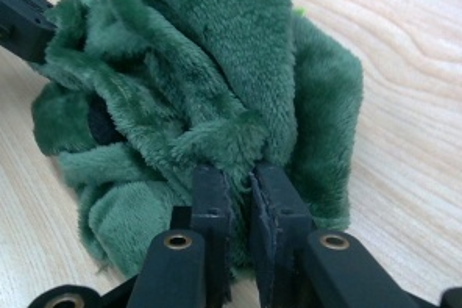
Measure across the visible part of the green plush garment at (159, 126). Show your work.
Real size ≈ 13.4 cm
Edge pixels: (35, 126), (355, 126)
Size in the image = 355 - 35 = 320 px
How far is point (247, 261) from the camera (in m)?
0.094
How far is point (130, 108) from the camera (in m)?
0.106
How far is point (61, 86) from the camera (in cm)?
15.0
